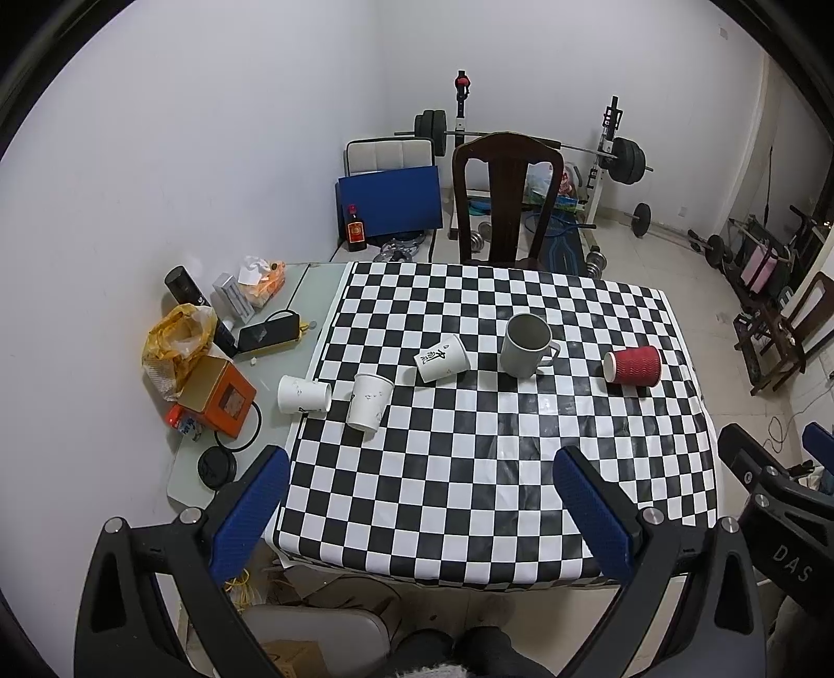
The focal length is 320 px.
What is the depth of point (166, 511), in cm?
47.8
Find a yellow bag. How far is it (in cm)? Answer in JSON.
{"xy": [181, 337], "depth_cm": 47.4}
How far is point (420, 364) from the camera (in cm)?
56.1
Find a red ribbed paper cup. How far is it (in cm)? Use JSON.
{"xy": [632, 365], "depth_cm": 51.4}
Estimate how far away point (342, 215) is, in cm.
132.4
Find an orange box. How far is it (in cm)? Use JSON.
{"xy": [218, 394], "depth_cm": 48.7}
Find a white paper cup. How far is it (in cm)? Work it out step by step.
Position in the image: (371, 389)
Edges: (361, 431), (376, 374)
Size in pixels = sqrt((376 - 361)^2 + (431 - 374)^2) = 59 px
Physical size: about 9.7 cm
Depth = focal length * physical size / size in pixels = 320 * 9.7 / 59 = 52.6 cm
